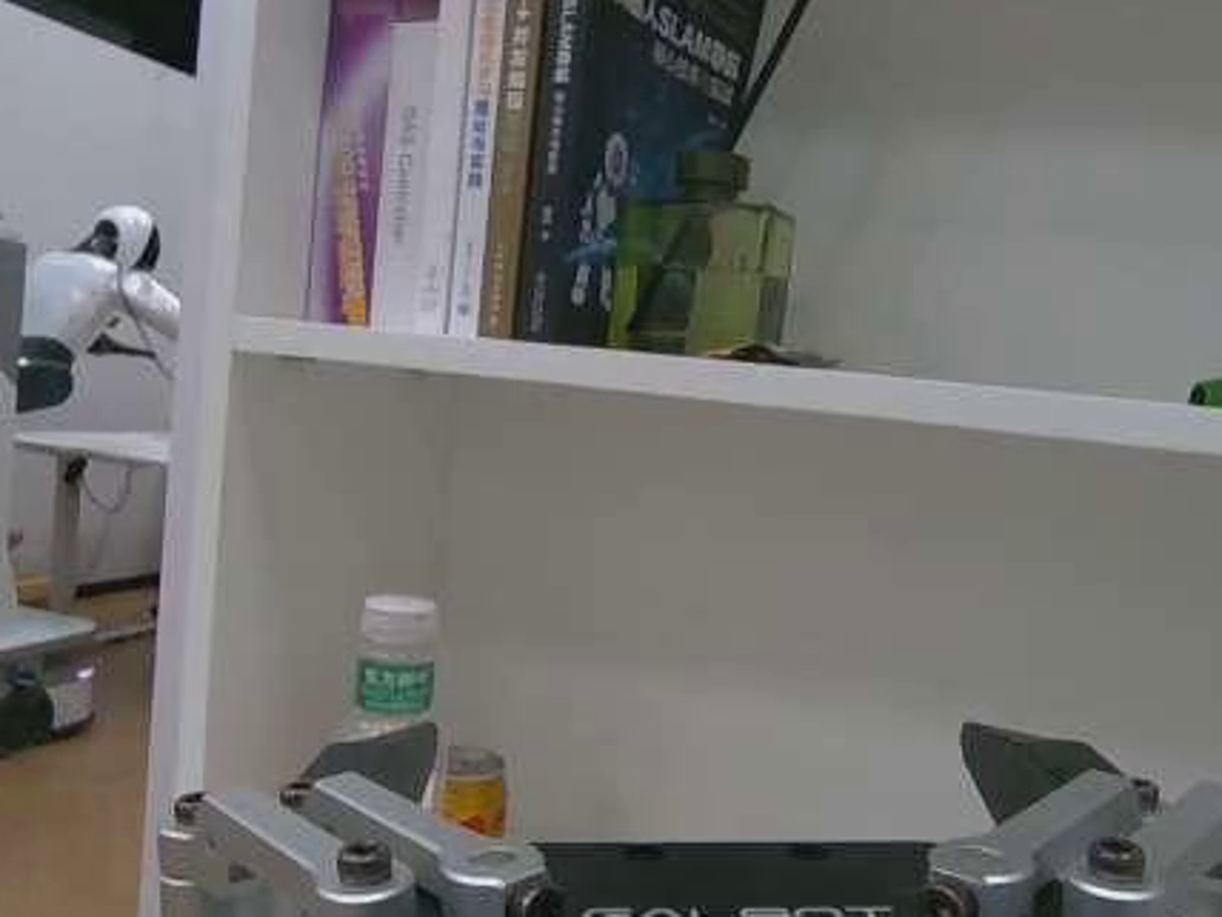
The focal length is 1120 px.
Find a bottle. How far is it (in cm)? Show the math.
Position in the image: (700, 258)
Edge pixels: (617, 245), (790, 259)
Size in pixels = √((790 - 617)² + (259 - 245)²) = 174 px
Real size ≈ 9.7 cm
Distance = focal length × real size / size in pixels = 1120 × 9.7 / 174 = 62.4 cm
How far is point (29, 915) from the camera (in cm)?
207.1
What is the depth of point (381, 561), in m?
0.751
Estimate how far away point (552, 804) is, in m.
0.806
